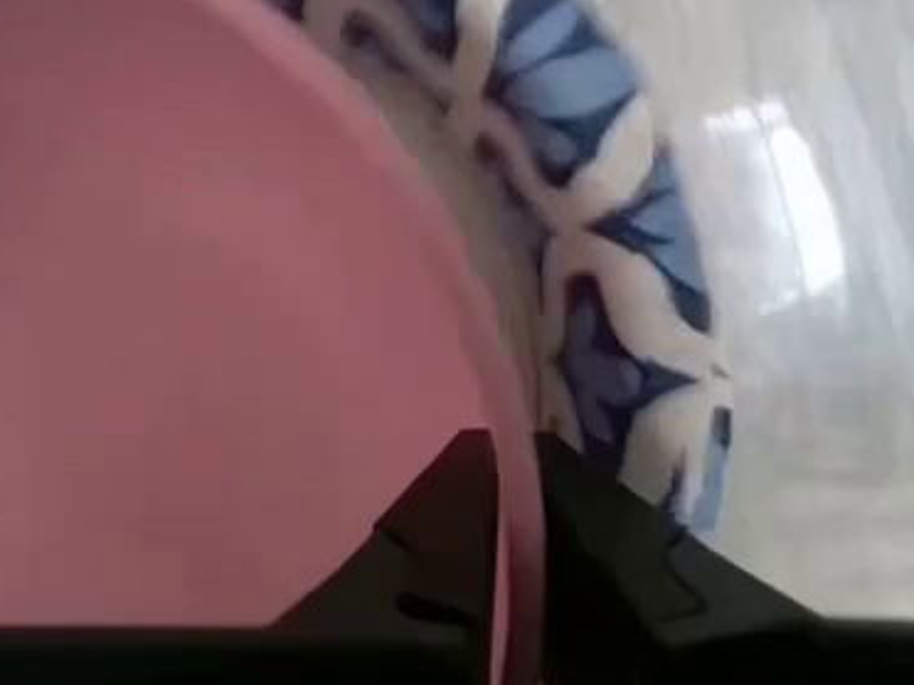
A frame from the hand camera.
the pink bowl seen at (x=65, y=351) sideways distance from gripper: Left: 7.0 centimetres
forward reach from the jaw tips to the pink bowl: 2.5 centimetres
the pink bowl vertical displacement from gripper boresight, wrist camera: Up: 0.6 centimetres
